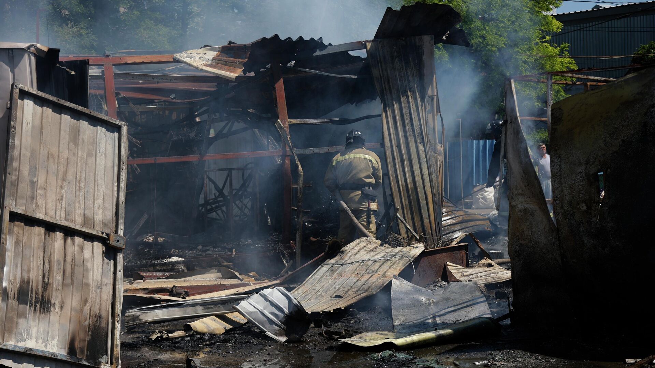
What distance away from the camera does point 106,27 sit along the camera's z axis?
4259 centimetres

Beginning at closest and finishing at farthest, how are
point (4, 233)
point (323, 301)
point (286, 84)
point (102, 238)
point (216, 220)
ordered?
1. point (4, 233)
2. point (102, 238)
3. point (323, 301)
4. point (286, 84)
5. point (216, 220)

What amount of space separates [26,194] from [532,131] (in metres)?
23.5

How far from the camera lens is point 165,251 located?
62.0ft

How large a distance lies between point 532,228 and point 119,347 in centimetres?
388

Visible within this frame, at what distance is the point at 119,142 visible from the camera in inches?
332

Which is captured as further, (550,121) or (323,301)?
(323,301)

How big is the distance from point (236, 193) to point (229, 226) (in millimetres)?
1369

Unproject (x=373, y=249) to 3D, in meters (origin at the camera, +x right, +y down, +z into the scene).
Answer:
(0.64, 0.91, 14.24)

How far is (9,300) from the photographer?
264 inches

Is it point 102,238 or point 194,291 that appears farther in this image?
point 194,291

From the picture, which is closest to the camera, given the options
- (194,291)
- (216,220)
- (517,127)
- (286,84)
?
(517,127)

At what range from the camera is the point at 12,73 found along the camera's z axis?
23.8 ft

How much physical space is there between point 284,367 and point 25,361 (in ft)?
8.15

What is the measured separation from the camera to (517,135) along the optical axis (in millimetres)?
9672

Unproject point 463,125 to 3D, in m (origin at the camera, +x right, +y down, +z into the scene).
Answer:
(4.71, -2.01, 35.78)

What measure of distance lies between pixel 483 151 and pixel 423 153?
15530mm

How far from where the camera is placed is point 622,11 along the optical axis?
52.9 meters

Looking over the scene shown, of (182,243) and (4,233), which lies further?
(182,243)

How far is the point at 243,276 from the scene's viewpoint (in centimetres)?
1747

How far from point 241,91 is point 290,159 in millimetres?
1872

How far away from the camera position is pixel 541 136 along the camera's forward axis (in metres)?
30.7

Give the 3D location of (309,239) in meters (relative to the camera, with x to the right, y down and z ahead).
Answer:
(-0.33, 0.98, 18.45)
